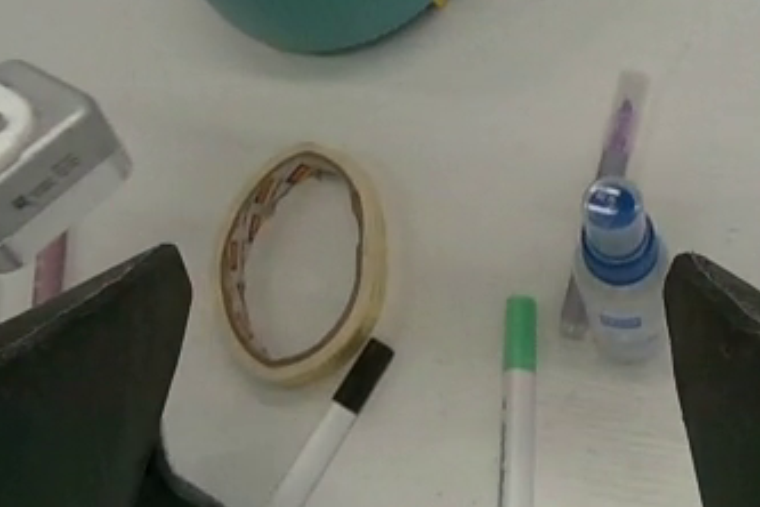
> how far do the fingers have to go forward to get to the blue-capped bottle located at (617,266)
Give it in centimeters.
around 6.7 cm
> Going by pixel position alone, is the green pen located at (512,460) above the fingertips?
no
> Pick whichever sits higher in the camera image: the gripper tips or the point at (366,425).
the gripper tips
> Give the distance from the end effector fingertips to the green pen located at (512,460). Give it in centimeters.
around 21.5 cm
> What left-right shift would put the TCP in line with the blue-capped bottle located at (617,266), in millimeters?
right: 52 mm
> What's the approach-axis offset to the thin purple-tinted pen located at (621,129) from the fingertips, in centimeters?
around 18.2 cm
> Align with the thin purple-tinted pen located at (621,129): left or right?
right
